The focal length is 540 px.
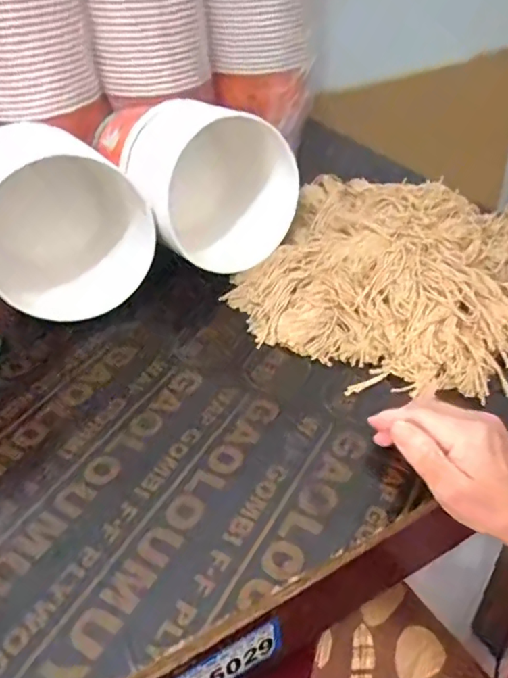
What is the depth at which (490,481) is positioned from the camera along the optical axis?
13.43 inches

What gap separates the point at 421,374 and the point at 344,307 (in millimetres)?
103

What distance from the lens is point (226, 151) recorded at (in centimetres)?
67.1

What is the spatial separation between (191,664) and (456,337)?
0.339 m

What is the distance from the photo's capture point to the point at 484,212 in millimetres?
616

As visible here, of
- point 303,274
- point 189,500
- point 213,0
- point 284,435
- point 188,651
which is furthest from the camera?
point 213,0

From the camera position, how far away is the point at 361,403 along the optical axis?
463mm

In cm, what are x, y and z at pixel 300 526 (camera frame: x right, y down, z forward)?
(3.3, 13.5, 37.9)

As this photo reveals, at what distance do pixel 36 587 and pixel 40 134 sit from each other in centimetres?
44.2

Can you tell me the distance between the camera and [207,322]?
58.0cm

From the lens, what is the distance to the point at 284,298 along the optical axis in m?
0.556

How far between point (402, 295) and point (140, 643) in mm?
363

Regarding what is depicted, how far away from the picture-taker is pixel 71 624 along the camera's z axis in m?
0.340

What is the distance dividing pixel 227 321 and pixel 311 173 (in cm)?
46.8

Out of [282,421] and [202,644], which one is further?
[282,421]

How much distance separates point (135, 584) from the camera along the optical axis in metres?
0.356

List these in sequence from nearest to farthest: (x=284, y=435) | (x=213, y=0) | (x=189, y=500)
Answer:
(x=189, y=500) < (x=284, y=435) < (x=213, y=0)

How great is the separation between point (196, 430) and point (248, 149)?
1.229 feet

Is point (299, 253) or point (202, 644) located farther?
point (299, 253)

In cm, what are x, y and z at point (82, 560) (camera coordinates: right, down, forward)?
(-11.9, 15.4, 37.3)

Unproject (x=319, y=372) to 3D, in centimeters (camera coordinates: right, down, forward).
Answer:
(6.2, 3.1, 50.4)

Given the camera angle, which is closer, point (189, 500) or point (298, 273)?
point (189, 500)

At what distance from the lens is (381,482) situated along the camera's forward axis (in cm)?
40.3
